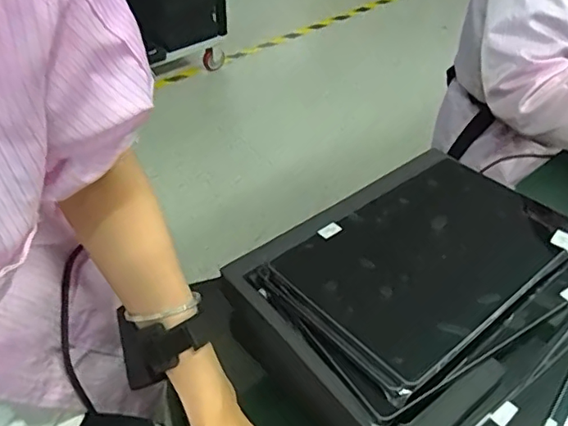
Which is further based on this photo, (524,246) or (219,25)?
(219,25)

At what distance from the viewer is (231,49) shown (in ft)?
7.900

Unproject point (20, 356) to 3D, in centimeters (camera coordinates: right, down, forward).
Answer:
(-17.7, 9.7, 37.7)

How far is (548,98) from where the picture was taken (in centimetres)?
73.7

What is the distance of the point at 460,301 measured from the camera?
0.436 meters

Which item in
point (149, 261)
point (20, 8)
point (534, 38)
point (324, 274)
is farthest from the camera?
point (534, 38)

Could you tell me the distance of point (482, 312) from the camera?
425 mm

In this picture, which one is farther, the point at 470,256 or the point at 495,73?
the point at 495,73

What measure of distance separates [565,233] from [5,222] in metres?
0.448

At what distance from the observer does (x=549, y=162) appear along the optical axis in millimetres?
849

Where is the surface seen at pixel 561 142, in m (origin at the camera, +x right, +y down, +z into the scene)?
(0.390, -0.099, 0.750)

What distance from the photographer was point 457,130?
105.9cm

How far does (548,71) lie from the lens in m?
0.750

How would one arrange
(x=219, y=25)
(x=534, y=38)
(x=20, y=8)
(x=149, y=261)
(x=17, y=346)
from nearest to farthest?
(x=20, y=8), (x=17, y=346), (x=149, y=261), (x=534, y=38), (x=219, y=25)

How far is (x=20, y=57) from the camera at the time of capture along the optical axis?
9.16 inches

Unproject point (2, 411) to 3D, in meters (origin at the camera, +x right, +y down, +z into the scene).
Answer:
(-0.190, 0.134, 0.379)

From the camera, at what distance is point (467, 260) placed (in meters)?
0.473

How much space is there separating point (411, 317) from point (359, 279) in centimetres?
5.5

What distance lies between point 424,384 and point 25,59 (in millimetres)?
318

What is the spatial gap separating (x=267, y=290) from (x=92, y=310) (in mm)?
146

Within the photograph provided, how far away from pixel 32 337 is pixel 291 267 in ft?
0.668

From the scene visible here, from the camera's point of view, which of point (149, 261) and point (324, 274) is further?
point (324, 274)

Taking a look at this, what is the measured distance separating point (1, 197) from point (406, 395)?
0.283 m
